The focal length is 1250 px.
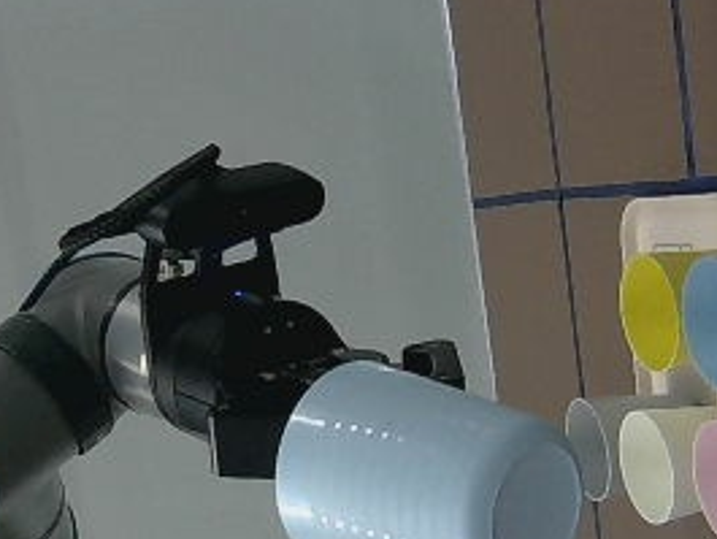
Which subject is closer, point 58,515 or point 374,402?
point 374,402

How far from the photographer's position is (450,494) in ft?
1.414

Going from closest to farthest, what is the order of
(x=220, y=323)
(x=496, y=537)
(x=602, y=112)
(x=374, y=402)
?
(x=496, y=537), (x=374, y=402), (x=220, y=323), (x=602, y=112)

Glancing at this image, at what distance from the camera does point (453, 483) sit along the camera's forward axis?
0.432 m

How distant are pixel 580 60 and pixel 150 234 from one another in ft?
1.861

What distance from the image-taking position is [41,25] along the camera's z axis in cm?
231.6

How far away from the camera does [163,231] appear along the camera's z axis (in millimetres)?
575

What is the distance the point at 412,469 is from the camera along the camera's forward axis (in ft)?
1.454

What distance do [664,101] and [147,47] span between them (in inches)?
62.04

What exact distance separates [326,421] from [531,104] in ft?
2.448

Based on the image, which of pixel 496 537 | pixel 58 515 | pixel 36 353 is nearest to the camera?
pixel 496 537

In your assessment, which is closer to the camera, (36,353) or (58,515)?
(36,353)

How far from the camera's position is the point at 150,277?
1.919ft

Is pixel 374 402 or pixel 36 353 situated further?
pixel 36 353

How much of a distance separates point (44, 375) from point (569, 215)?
616 millimetres

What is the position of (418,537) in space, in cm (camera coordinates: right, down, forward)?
(2.1, 9.4, 43.7)

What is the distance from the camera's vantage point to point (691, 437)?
822mm

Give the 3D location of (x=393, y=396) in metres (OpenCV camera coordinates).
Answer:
(0.013, 0.048, 0.473)

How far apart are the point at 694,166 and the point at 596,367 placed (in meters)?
0.267

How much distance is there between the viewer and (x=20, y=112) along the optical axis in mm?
2314

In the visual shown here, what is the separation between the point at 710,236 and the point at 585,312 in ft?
0.803

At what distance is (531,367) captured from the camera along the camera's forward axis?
1.272 m

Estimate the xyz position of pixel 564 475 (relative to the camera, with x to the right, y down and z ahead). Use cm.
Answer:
(7.2, 7.3, 44.6)
